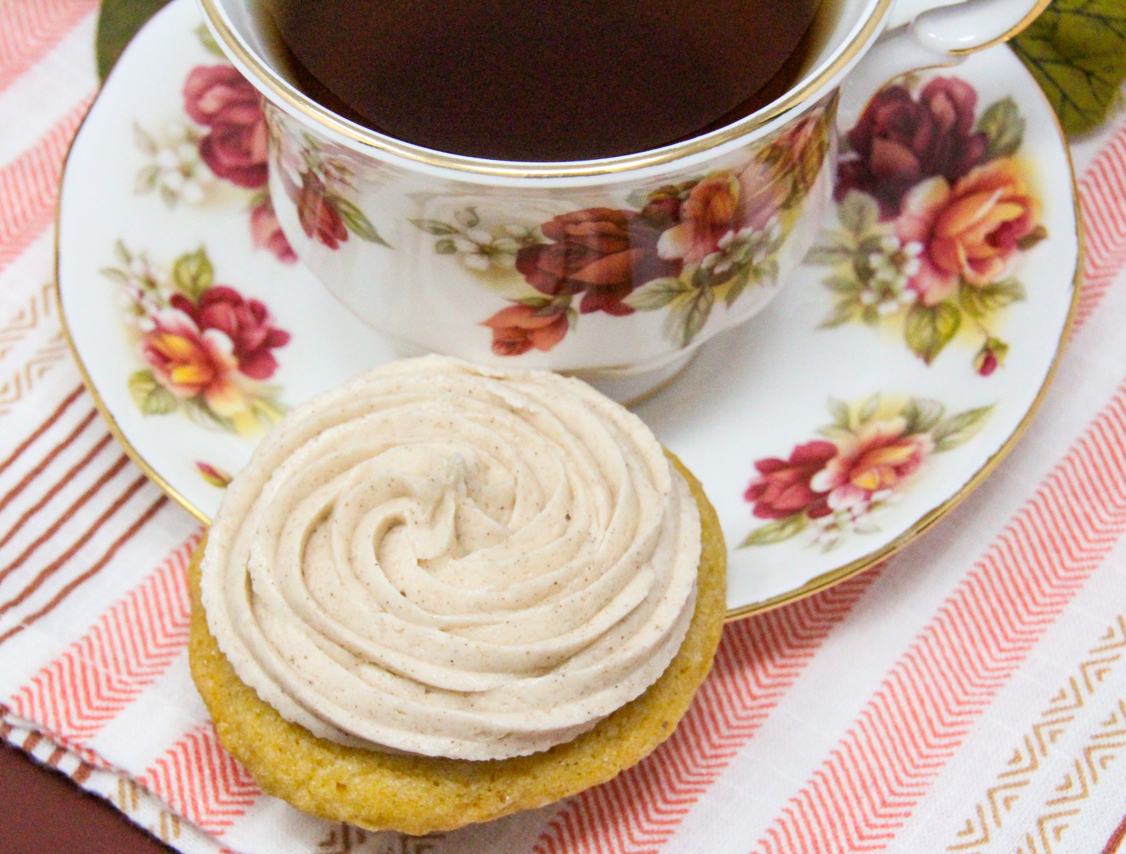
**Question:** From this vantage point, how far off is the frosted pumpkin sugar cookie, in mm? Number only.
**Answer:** 241

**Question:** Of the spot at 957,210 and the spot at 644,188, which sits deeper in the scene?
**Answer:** spot at 957,210

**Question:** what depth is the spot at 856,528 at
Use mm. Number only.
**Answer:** 272

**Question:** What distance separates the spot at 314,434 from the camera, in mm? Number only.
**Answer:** 256

